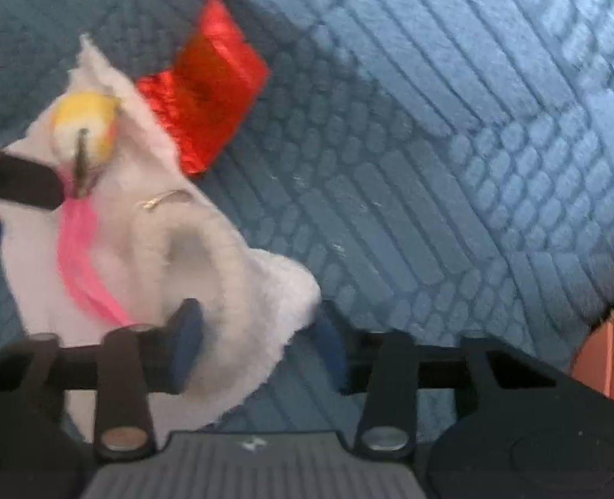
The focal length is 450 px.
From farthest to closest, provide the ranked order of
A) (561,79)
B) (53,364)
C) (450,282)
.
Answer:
(450,282), (561,79), (53,364)

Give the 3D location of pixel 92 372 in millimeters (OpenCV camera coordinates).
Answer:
(-41, 25, 78)

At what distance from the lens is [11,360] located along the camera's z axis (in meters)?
0.071

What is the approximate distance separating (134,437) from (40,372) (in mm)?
25

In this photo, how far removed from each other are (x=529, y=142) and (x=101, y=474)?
0.156m

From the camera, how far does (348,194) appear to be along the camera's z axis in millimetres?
168

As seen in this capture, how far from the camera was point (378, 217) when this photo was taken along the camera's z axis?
0.545ft

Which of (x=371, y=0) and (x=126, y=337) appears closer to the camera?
(x=126, y=337)

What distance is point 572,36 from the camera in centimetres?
11.2

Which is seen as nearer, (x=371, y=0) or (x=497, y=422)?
(x=497, y=422)

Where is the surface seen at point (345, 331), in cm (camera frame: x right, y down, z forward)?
(0.9, 1.9, 10.3)

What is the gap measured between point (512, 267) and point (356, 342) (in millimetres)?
91

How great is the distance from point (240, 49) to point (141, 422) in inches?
5.68

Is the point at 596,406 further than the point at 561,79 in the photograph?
No

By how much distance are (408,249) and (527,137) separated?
0.060 m

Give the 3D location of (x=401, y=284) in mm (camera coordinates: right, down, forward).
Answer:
(35, 13, 163)

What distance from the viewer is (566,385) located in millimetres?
70

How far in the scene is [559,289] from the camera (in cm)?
15.2

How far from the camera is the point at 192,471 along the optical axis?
53 mm

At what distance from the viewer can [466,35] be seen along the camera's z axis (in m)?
0.129

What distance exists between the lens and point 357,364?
0.290ft

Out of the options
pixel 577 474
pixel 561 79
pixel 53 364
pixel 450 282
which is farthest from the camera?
pixel 450 282

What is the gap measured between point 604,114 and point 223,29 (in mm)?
146
